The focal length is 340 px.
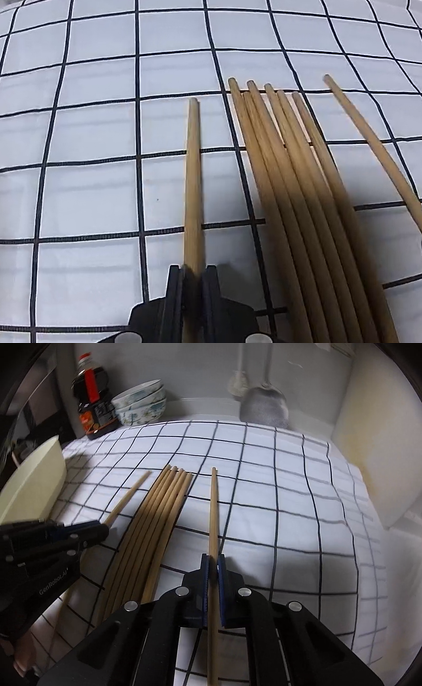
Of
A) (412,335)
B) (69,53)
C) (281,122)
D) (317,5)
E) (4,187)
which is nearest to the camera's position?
(412,335)

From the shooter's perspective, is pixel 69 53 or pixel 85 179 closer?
pixel 85 179

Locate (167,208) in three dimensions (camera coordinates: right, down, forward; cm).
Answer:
(-1.9, 1.6, 14.3)

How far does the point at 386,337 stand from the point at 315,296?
0.121 ft

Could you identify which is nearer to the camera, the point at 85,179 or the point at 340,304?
the point at 340,304

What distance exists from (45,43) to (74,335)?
0.181 meters

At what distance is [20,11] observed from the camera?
0.205 metres

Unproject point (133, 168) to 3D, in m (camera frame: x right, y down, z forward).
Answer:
(-0.035, -0.001, 0.153)

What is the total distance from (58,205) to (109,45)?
113 millimetres

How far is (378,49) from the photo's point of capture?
225 millimetres

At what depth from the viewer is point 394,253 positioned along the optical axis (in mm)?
138

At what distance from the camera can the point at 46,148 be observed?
0.156 meters

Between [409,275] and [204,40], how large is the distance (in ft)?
0.590

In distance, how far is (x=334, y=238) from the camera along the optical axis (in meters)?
0.138

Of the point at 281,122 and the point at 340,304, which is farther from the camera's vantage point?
the point at 281,122

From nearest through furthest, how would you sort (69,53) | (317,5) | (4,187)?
(4,187)
(69,53)
(317,5)

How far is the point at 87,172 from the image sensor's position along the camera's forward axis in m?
0.150

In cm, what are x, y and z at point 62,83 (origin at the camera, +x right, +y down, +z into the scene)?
(-8.7, -5.3, 18.2)

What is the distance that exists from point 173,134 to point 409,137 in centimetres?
13.8

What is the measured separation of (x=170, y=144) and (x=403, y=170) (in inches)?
4.95

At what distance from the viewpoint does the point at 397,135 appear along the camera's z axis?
6.95 inches

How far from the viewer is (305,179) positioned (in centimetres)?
15.2

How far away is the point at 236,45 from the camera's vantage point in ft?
0.682
